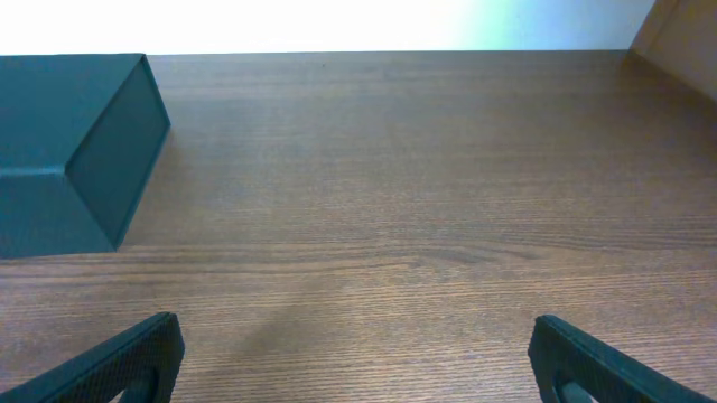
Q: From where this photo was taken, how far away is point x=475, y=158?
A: Around 388 millimeters
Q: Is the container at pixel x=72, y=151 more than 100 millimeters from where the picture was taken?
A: Yes
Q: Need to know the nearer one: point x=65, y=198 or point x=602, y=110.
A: Point x=65, y=198
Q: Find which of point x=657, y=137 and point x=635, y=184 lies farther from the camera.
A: Point x=657, y=137
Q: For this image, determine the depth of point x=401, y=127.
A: Around 427 millimeters
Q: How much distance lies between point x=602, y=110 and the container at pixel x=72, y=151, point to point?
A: Around 570 millimeters
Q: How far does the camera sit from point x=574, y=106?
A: Around 478 millimeters
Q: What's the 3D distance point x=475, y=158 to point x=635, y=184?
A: Around 160 millimeters
